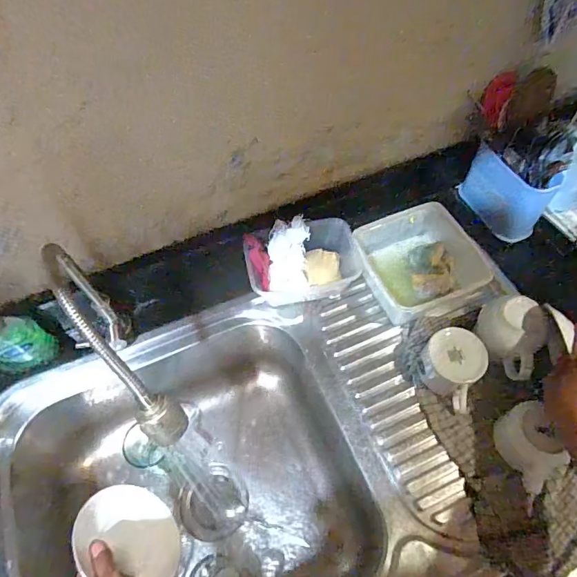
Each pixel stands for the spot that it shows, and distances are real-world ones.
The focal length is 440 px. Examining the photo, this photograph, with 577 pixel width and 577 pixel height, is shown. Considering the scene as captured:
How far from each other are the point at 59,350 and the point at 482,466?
653mm

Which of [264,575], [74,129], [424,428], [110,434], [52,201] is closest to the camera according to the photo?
[74,129]

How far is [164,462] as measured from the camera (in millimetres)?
781

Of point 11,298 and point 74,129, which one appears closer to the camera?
point 74,129

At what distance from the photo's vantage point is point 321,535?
2.394 ft

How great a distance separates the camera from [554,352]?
22.45 inches

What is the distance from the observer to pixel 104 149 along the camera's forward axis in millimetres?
543

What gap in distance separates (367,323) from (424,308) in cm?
10.5

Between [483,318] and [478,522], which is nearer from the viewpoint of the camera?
[478,522]

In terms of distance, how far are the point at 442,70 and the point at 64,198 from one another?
57.0cm

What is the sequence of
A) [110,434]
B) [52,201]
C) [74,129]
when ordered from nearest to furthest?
[74,129] < [52,201] < [110,434]

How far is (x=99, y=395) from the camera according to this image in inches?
30.84

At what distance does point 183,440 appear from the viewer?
0.809 m

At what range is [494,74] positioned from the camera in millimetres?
685

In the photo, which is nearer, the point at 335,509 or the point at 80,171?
the point at 80,171

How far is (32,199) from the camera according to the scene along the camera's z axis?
54.5cm

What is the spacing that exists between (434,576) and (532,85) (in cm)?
69.9

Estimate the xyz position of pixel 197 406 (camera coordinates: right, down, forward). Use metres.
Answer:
(-0.173, 0.226, 0.849)

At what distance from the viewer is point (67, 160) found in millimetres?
530

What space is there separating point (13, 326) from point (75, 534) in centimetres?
29.4

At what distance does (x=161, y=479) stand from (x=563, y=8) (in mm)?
952

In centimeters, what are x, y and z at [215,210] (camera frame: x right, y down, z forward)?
(-11.1, -11.8, 67.5)

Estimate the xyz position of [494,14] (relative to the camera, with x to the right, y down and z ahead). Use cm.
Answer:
(29.0, -38.6, 62.5)
